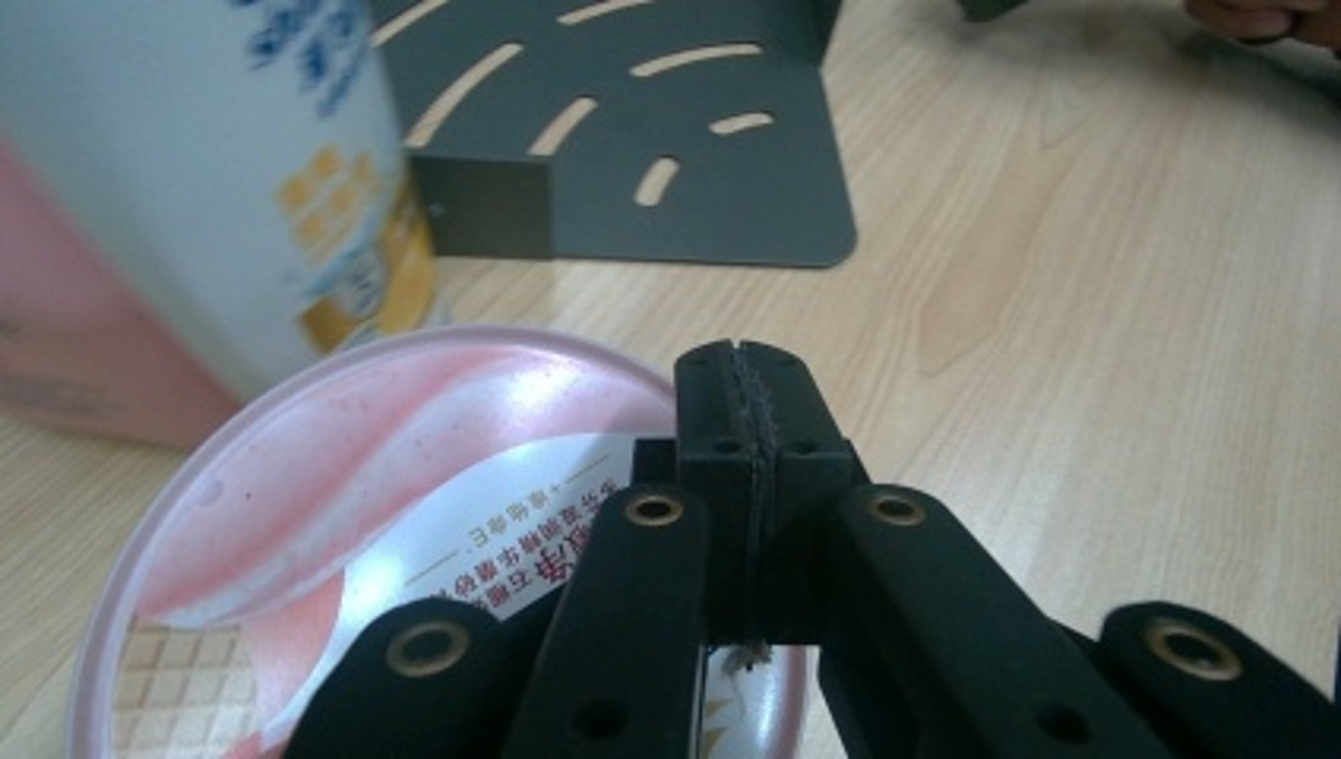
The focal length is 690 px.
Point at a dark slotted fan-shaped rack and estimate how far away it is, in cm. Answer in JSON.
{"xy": [618, 118], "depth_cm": 24.7}
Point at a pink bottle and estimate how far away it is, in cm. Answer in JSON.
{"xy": [99, 374], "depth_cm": 12.6}
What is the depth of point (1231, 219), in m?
0.261
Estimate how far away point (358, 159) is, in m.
0.114
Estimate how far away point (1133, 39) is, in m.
0.314
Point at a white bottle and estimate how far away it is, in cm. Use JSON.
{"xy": [203, 131], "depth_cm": 8.8}
